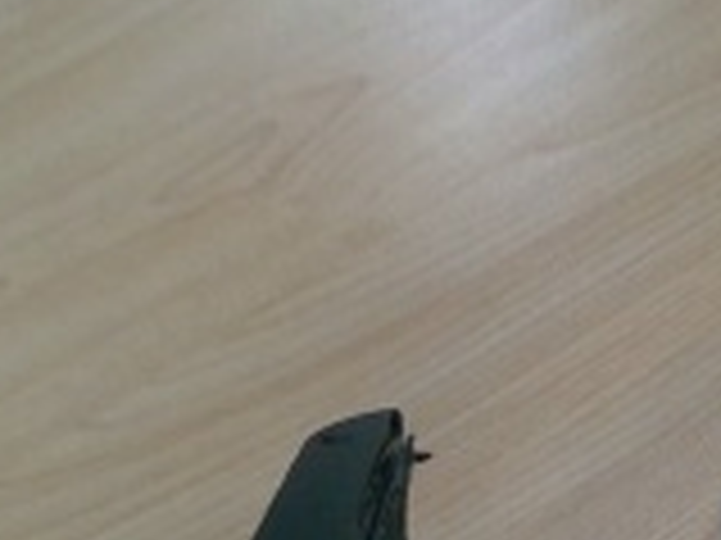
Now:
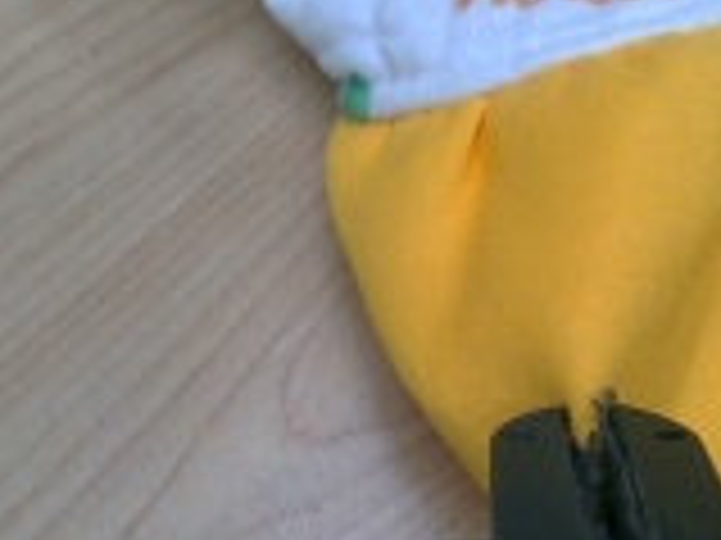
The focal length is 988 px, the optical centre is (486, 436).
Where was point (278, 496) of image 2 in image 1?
out of view
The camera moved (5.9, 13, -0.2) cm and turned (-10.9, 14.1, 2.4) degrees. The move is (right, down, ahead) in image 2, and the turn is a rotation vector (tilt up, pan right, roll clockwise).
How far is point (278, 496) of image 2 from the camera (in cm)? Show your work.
Same point in image 1: out of view, so can't triangulate
Depth by eye ≈ 12.9 cm
